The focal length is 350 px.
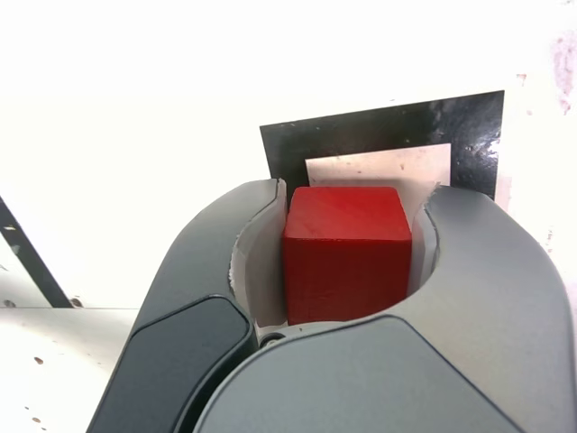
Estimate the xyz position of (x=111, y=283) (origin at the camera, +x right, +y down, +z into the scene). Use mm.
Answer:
(-115, 44, 230)

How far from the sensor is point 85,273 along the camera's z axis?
23.1 centimetres

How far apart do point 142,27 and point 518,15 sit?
0.465 ft

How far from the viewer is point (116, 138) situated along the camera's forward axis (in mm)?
174

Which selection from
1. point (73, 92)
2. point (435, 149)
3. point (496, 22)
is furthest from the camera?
point (73, 92)

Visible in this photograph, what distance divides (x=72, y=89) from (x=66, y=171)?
0.157ft

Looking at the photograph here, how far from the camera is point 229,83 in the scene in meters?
0.15

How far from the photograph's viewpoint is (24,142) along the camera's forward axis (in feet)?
0.61

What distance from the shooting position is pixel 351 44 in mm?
133

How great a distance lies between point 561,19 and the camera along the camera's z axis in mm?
117

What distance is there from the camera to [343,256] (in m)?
0.11

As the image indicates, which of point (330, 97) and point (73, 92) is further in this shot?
point (73, 92)

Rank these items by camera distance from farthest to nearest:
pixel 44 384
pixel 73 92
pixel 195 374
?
1. pixel 44 384
2. pixel 73 92
3. pixel 195 374

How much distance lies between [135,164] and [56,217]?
74mm

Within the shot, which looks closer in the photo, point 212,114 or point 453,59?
point 453,59

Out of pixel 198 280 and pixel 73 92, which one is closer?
pixel 198 280

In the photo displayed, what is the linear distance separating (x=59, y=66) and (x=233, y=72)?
84 mm

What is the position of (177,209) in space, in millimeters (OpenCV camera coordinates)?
(-58, -4, 189)

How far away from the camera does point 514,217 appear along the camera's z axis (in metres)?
0.15

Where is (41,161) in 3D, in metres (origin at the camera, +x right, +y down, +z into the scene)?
(-0.134, -0.030, 0.191)

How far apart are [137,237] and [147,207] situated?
0.079 feet

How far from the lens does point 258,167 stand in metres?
0.17

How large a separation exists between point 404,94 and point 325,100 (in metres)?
0.03
